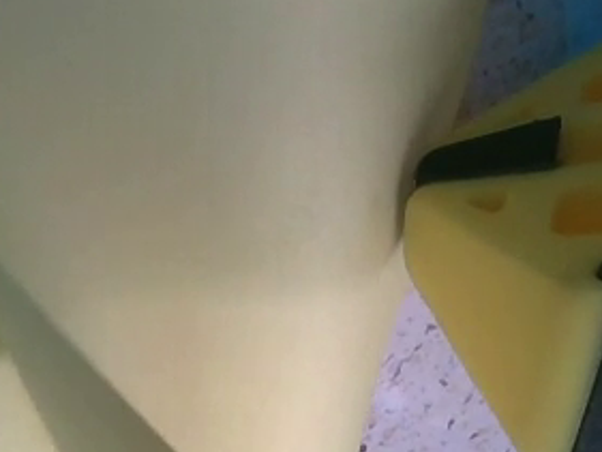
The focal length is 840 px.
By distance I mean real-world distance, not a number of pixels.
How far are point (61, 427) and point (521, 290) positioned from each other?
0.218 ft

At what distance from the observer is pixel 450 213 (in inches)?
4.43

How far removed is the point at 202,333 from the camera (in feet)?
0.410

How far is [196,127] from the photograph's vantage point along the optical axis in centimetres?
11.3

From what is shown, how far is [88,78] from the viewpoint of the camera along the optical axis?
10.3 cm

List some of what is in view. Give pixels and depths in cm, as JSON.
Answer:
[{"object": "sheet", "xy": [136, 82], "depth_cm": 10.7}]

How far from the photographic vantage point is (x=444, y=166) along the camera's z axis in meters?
0.127

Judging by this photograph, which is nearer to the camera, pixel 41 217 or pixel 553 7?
pixel 41 217

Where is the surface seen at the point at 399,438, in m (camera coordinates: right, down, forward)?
(0.019, 0.041, 0.160)

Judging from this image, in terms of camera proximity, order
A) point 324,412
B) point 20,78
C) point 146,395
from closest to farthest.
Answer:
1. point 20,78
2. point 146,395
3. point 324,412

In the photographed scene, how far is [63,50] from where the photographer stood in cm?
10.0

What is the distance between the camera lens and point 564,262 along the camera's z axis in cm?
9.5

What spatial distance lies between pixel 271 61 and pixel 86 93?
2.7 centimetres

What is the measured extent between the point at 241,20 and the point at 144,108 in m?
0.017

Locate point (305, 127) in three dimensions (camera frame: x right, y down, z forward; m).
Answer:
(0.000, -0.014, 0.123)

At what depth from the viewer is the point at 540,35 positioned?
0.470ft
